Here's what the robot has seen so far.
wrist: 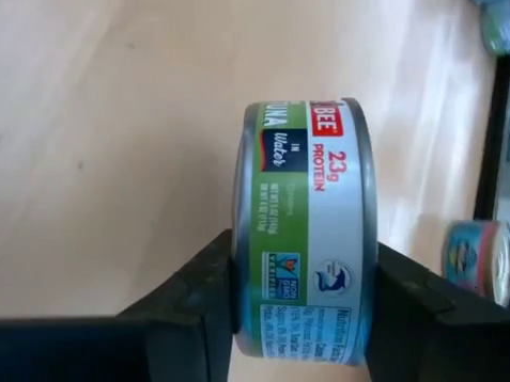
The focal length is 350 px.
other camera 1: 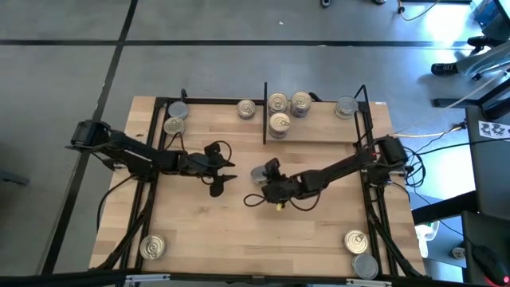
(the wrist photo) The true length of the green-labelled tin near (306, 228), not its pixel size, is 0.07 meters.
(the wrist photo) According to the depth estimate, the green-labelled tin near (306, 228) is 0.08 meters from the camera.
